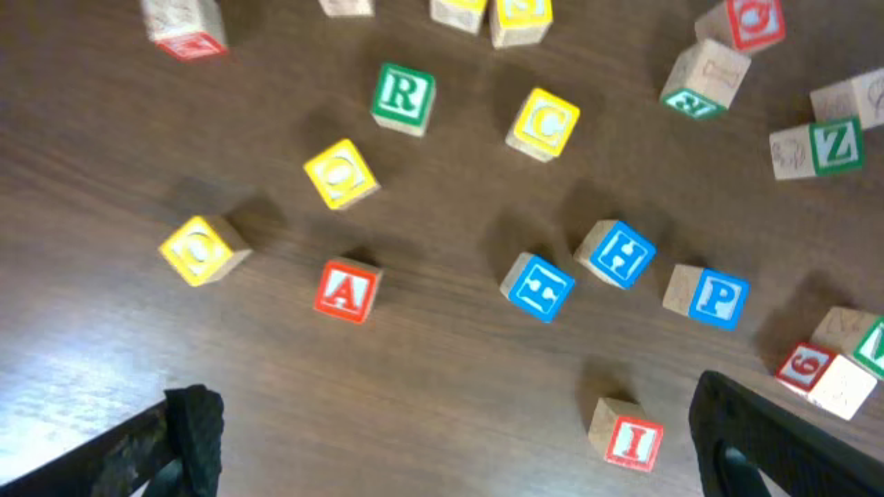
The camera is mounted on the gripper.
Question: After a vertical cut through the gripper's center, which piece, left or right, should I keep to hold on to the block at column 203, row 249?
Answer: Left.

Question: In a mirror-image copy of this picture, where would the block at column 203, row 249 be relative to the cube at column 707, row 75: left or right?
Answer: Right.

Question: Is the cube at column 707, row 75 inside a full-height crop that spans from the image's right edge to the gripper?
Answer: Yes.

